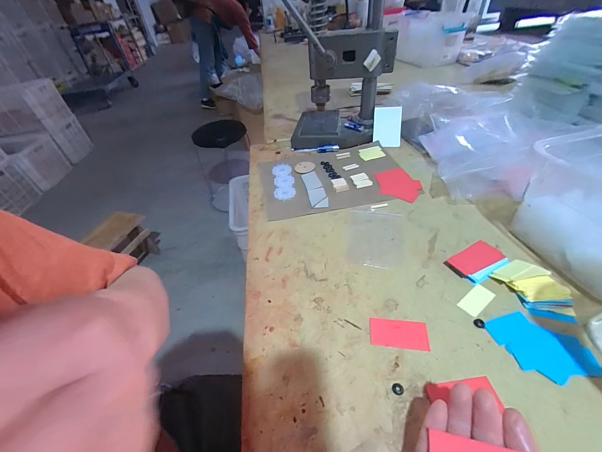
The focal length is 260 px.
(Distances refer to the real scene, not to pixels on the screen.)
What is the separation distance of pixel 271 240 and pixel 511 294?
314mm

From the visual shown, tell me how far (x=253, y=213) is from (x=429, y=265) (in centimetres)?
28.9

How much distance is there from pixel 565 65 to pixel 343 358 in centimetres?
70.6

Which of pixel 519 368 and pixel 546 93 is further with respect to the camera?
pixel 546 93

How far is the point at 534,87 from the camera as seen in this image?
0.567 m

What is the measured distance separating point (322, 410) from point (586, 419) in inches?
8.65

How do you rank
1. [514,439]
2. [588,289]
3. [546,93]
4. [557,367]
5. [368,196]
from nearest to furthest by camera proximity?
[514,439] < [557,367] < [588,289] < [368,196] < [546,93]

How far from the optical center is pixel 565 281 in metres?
0.318

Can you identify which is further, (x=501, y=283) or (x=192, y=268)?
(x=192, y=268)

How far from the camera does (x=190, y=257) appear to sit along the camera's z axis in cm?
149.1

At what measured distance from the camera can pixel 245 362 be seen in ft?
0.899

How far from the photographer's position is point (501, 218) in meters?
0.422

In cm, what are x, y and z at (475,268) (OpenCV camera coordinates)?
(21.8, 5.3, 32.8)

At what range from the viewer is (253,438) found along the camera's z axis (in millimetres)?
225

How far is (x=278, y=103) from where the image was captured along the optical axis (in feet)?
2.923

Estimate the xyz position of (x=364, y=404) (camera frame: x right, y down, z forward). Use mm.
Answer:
(58, 163, 240)

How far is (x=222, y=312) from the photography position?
116.4 cm

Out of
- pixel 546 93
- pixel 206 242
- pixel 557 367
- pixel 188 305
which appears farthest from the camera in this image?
pixel 206 242

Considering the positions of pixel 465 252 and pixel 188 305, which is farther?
pixel 188 305

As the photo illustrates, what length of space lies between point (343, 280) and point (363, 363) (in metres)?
0.103

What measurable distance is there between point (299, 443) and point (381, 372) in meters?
0.097

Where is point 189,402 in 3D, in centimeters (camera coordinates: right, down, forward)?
(-16.6, 26.2, 39.0)

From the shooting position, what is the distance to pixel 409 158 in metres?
0.559
